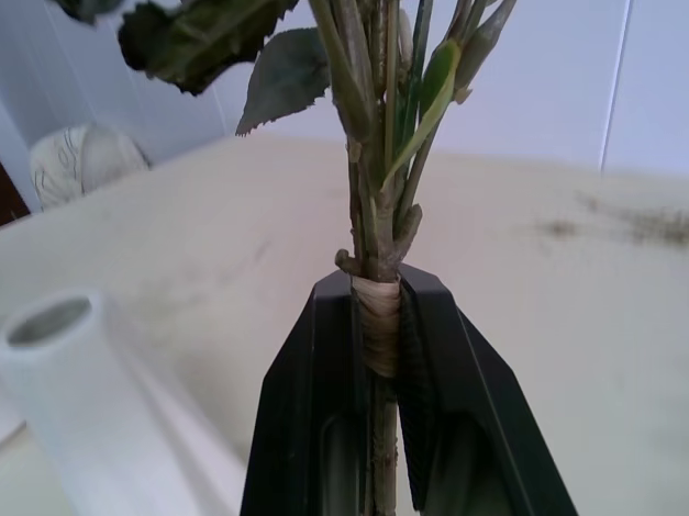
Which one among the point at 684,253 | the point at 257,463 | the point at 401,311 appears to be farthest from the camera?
the point at 684,253

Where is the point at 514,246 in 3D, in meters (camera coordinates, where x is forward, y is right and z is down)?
(0.438, 0.171, -0.011)

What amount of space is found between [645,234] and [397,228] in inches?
17.67

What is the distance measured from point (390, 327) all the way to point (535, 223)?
0.445 metres

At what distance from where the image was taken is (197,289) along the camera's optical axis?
0.447 metres

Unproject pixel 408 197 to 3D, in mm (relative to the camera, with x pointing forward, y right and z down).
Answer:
(79, 12, -11)

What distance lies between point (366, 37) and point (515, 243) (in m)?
0.410

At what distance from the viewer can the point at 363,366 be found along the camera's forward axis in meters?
0.063

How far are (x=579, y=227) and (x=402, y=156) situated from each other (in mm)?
449

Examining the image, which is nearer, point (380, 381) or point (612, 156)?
point (380, 381)

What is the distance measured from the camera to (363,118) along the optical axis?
2.77 inches

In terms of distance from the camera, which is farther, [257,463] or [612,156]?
[612,156]

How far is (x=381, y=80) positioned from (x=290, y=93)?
0.025 m

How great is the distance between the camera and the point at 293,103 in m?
0.088

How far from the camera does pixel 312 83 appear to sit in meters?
0.086

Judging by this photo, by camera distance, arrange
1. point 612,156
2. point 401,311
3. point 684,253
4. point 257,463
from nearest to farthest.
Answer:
point 257,463, point 401,311, point 684,253, point 612,156

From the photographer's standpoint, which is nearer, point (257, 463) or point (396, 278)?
point (257, 463)

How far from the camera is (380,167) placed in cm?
7.5

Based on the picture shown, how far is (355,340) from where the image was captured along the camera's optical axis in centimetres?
6.6

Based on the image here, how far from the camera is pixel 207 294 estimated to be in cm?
43.6

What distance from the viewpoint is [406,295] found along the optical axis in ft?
0.258

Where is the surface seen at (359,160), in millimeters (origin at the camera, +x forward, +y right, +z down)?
(75, 3, -17)

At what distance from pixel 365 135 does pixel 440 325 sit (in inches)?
1.32
